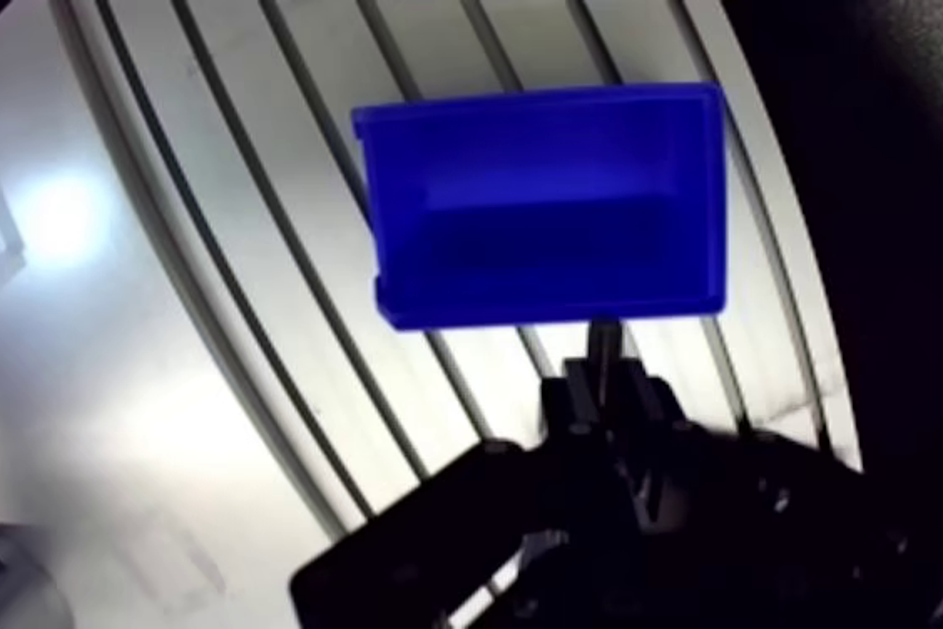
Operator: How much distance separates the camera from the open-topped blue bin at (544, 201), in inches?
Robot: 13.4 inches.
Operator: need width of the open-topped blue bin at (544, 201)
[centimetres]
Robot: 10.3 centimetres.
